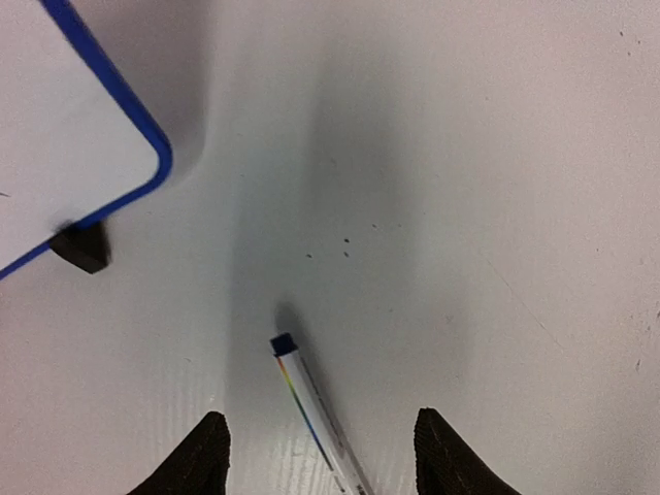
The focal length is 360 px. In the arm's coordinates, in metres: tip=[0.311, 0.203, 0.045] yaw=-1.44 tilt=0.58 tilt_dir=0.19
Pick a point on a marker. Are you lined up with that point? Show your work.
Marker: pixel (333, 449)
Where the gripper would land: (332, 382)
Error right in the picture ≈ 0.001 m
Error up in the picture ≈ -0.031 m
Picture right, in the arm's axes = (cos(yaw), sin(yaw)) = (cos(-1.44), sin(-1.44)) = (0.130, -0.991)
Picture up, in the arm's axes = (-sin(yaw), cos(yaw)) = (0.991, 0.130)
Move = error right · picture right + error up · picture up = 0.001 · (0.130, -0.991) + (-0.031) · (0.991, 0.130) = (-0.031, -0.005) m
Goal = tip + move = (0.311, 0.203) + (-0.031, -0.005) = (0.280, 0.198) m
Length of the move = √((-0.031)² + (-0.005)²) = 0.031 m
Lined up (within 0.02 m)? 0.031 ≥ 0.02, so no
